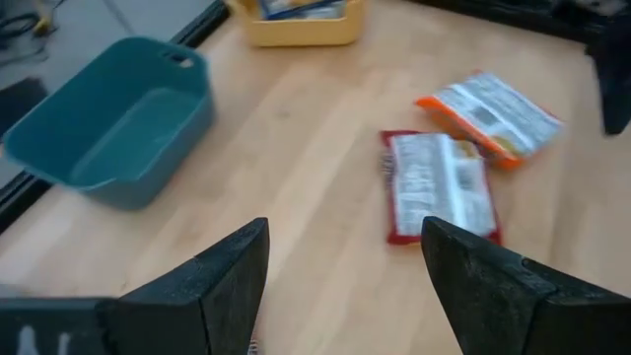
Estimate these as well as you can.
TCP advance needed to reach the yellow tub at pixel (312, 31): 16 inches
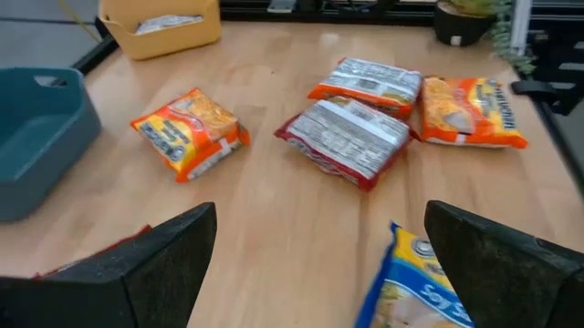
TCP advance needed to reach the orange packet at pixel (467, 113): 10 inches
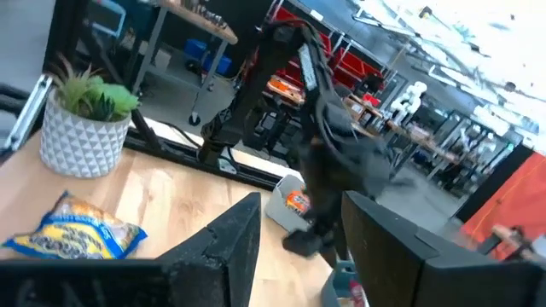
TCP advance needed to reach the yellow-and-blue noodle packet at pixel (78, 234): 8 inches
